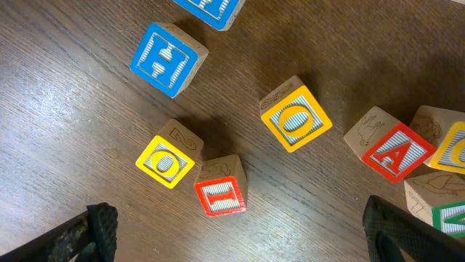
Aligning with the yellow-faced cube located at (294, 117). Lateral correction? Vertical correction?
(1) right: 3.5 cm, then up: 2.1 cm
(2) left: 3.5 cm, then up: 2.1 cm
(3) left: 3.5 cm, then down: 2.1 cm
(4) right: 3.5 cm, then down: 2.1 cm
(1)
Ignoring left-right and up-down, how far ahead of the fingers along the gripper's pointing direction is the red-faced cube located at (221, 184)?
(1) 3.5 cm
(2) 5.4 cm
(2)
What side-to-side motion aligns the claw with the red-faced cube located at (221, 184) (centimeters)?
Left: 0.6 cm
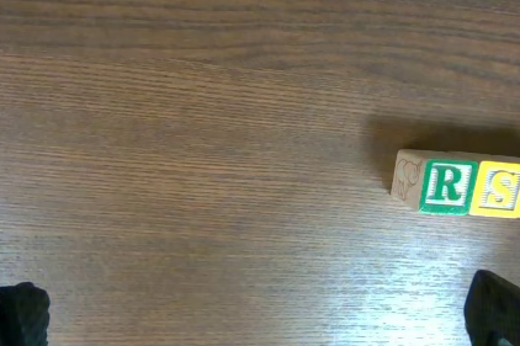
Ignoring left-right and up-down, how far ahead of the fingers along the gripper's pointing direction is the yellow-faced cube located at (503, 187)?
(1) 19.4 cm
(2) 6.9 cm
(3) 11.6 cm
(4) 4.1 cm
(3)
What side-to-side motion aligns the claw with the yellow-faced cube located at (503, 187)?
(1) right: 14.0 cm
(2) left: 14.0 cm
(1)
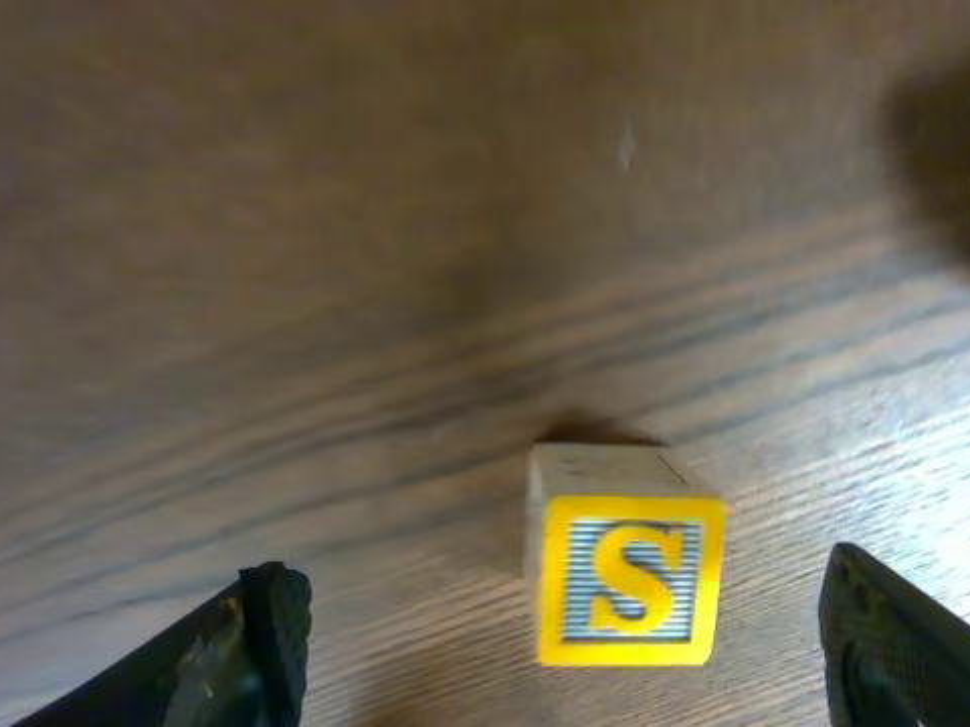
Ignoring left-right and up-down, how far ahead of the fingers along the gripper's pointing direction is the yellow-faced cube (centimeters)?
1.6 cm
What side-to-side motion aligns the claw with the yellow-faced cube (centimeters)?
Right: 1.4 cm
